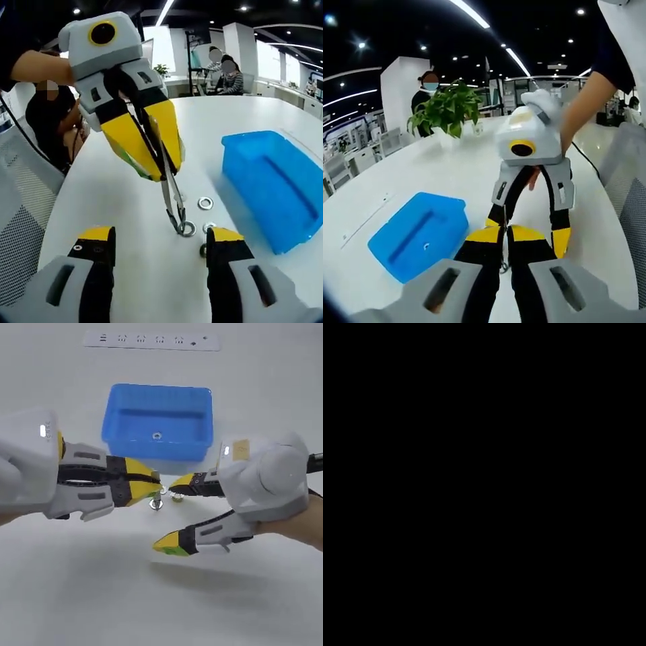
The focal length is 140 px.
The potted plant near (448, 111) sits 59.2 cm from the camera.
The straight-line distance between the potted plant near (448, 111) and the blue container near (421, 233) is 50.9 cm.
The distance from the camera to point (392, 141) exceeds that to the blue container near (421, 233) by 195.8 cm.
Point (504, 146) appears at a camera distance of 14.9 cm.
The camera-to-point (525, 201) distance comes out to 27.1 cm.
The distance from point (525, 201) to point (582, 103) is 21.5 cm.
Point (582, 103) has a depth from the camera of 17.7 cm.
